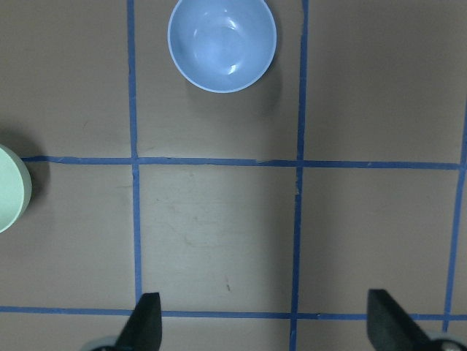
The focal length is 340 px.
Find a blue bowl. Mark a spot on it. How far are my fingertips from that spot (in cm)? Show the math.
Where the fingertips would meet: at (261, 298), depth ≈ 16.0 cm
Blue bowl: at (222, 40), depth ≈ 46.8 cm
Ahead = object depth − fingertip depth = 46.8 − 16.0 = 30.8 cm
Right of the fingertips ≈ -3.0 cm
Down from the fingertips ≈ -24.6 cm
Total distance = √(ahead² + right² + down²) = √(30.8² + (-3.0)² + (-24.6)²) = 39.5 cm
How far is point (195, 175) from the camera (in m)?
0.50
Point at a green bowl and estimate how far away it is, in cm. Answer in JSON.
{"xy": [15, 178], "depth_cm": 49.5}
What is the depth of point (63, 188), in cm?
50.6
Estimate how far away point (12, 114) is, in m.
0.49
